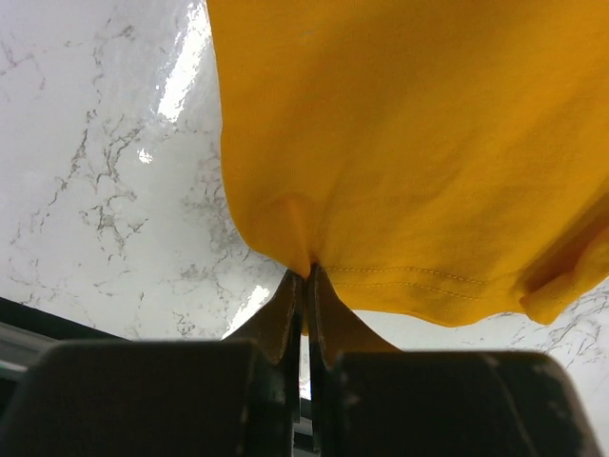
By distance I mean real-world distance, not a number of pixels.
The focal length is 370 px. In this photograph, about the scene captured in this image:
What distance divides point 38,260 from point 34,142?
0.160ft

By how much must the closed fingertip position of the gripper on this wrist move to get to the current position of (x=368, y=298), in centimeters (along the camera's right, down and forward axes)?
(2.6, 1.0, 0.7)

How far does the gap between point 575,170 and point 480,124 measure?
0.129ft

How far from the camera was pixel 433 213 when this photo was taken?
0.449ft

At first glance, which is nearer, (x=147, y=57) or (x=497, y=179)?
(x=147, y=57)

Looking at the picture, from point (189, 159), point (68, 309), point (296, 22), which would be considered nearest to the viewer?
point (296, 22)

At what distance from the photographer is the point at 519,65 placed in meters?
0.110

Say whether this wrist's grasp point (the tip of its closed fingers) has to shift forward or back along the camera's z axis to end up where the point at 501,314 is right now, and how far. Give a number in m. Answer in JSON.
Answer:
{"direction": "forward", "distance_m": 0.021}

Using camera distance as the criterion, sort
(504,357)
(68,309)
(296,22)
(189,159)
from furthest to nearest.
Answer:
(68,309) → (189,159) → (296,22) → (504,357)

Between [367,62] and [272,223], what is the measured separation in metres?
0.062

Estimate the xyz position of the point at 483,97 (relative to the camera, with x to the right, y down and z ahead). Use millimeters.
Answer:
(54, -41, 115)

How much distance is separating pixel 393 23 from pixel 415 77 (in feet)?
0.054

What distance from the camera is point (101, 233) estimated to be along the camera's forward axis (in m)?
0.138

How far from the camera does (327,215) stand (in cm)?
13.8

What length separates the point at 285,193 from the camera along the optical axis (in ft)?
0.431

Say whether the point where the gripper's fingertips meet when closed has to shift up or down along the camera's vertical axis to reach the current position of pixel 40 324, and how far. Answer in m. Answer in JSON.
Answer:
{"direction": "down", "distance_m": 0.023}

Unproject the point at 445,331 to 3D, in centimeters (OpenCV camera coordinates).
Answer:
(6.3, 4.8, 17.3)

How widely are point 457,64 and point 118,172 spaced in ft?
0.373

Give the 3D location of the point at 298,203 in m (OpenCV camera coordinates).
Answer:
(-0.004, -0.009, 0.134)

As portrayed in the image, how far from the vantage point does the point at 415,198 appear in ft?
0.439

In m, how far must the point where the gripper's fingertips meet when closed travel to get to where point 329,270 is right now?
0.010

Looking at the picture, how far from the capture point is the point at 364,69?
11.0cm

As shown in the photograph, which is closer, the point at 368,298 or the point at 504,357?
the point at 504,357

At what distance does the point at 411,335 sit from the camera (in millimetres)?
174

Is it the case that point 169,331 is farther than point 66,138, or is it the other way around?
point 169,331

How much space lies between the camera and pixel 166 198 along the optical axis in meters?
0.132

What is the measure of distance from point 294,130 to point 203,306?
85mm
